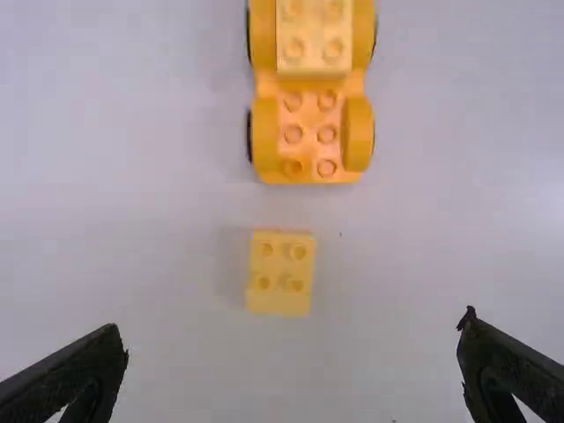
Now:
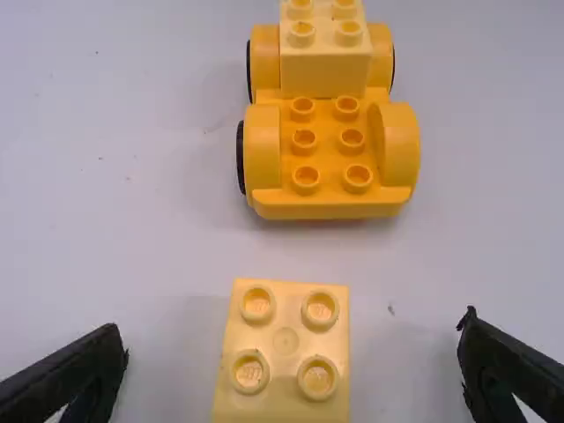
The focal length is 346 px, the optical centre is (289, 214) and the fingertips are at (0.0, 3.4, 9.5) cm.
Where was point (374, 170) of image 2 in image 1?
[340, 159]
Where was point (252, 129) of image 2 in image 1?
[258, 128]
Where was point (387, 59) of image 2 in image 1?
[368, 40]
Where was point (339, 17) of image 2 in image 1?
[328, 23]
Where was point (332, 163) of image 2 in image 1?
[312, 151]
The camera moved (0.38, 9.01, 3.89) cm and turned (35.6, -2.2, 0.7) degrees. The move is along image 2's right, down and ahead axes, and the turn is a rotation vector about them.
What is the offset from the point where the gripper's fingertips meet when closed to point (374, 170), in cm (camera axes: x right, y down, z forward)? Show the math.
Same point in image 1: (340, 159)
Lens distortion: small
Without the rotation = (340, 159) rotated by (-35.6, 2.2, -0.7) degrees = (361, 387)
Shift in y = 387 − 170 = 217 px
Pixels from centre = 387 − 214 = 173 px
Depth = (focal length × move down − pixels from centre × move ahead) / shift = (346 × 9.01 − 173 × 3.89) / 217 = (3117.46 − 672.97) / 217 = 2444.49 / 217 = 11.3 cm
Right of the camera = (x − centre x) × depth / focal length = (374 − 289) × 11.3 / 346 = 2.8 cm
Down from the camera = (y − centre y) × depth / focal length = (170 − 214) × 11.3 / 346 = -1.4 cm
From the fingertips = (right, down, depth) − fingertips = (2.8, -1.4, 11.3) − (0.0, 3.4, 9.5) = (2.8, -4.8, 1.8) cm
Between the fingers? no
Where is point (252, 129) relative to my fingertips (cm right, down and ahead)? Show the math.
Same point in image 1: (258, 128)
Lens distortion: small
Without the rotation = (258, 128) rotated by (-35.6, 2.2, -0.7) degrees = (271, 352)
Shift in y = 352 − 129 = 223 px
Pixels from centre = 352 − 214 = 138 px
Depth = (focal length × move down − pixels from centre × move ahead) / shift = (346 × 9.01 − 138 × 3.89) / 223 = (3117.46 − 536.82) / 223 = 2580.64 / 223 = 11.6 cm
Right of the camera = (x − centre x) × depth / focal length = (252 − 289) × 11.6 / 346 = -1.2 cm
Down from the camera = (y − centre y) × depth / focal length = (129 − 214) × 11.6 / 346 = -2.8 cm
From the fingertips = (right, down, depth) − fingertips = (-1.2, -2.8, 11.6) − (0.0, 3.4, 9.5) = (-1.2, -6.2, 2.1) cm
Between the fingers? no
